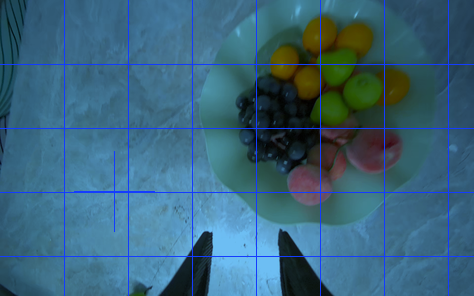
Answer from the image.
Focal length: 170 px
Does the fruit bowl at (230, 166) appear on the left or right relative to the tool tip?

Hmm, left.

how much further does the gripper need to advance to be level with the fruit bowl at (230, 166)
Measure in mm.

I'd say 110 mm.

